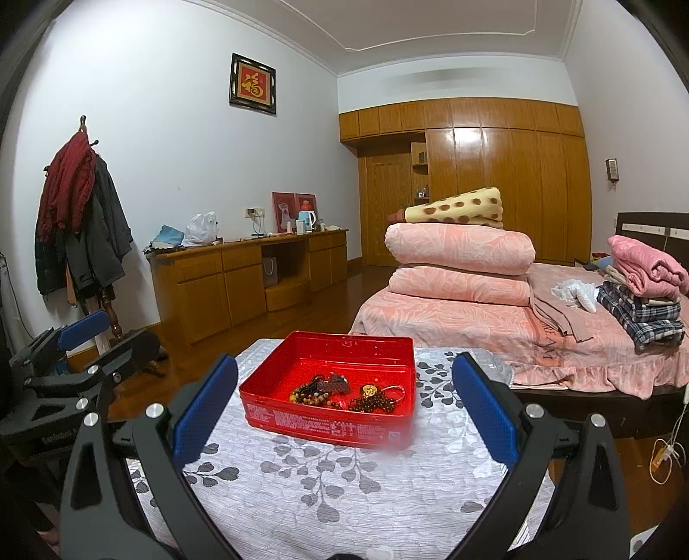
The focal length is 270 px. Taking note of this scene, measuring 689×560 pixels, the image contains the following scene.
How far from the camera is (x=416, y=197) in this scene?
3.56m

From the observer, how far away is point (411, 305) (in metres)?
1.03

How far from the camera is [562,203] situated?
2344 mm

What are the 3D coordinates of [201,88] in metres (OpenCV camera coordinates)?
(-1.278, -1.721, 1.606)

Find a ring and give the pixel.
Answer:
(379, 399)

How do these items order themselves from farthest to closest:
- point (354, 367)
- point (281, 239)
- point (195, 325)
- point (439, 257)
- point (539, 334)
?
point (281, 239) → point (195, 325) → point (439, 257) → point (539, 334) → point (354, 367)

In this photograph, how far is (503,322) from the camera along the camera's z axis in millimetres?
810

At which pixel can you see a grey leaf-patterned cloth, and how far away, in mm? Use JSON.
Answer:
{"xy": [345, 487], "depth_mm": 242}

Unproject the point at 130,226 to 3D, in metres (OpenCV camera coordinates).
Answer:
(-1.531, -0.398, 1.389)

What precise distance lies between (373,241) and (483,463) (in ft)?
13.56

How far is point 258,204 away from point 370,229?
2204 mm

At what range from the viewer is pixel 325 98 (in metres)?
3.17

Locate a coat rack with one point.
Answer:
(82, 241)

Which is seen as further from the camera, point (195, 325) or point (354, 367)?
point (195, 325)

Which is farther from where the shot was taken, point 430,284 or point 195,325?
point 195,325

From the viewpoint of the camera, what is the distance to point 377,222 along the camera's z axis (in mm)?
4178

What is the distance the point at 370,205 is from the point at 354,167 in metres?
0.70

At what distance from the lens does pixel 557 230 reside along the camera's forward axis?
2.46 meters

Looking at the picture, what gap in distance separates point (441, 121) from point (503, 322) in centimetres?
313.8

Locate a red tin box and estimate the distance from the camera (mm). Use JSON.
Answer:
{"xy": [259, 401], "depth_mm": 324}

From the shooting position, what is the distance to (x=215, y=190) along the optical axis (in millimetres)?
2023
